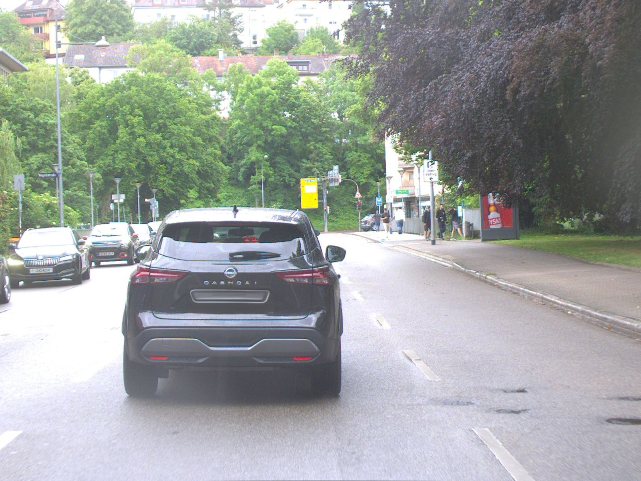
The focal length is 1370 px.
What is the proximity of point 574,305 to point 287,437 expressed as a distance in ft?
46.3

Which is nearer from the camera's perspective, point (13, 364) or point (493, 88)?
point (13, 364)

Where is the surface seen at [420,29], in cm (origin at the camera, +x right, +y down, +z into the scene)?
(289, -605, 3956)

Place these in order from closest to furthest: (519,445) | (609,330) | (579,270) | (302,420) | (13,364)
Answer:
(519,445), (302,420), (13,364), (609,330), (579,270)

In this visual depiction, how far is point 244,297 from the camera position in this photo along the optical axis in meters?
10.6

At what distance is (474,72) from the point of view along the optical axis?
3684cm

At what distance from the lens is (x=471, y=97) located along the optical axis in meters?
34.6

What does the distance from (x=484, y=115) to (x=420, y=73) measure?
495 centimetres

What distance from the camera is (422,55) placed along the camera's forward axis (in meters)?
39.4

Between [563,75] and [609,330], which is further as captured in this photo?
[563,75]

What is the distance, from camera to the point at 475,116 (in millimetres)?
35683

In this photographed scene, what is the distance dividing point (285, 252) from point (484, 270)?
80.4ft

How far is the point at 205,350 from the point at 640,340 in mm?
8436

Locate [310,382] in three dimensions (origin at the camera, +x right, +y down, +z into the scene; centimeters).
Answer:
(-8, 113, 1097)

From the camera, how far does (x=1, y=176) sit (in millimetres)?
66976

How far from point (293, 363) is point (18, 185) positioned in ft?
195

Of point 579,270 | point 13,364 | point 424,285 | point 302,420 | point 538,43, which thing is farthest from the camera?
point 538,43

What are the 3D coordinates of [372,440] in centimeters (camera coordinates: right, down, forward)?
(36, 137, 948)

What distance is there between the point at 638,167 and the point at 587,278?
5.81 metres

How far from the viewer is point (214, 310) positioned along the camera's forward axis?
10610mm

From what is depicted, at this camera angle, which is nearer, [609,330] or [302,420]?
[302,420]

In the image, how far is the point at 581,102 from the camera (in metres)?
38.6

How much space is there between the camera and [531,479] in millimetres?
8115
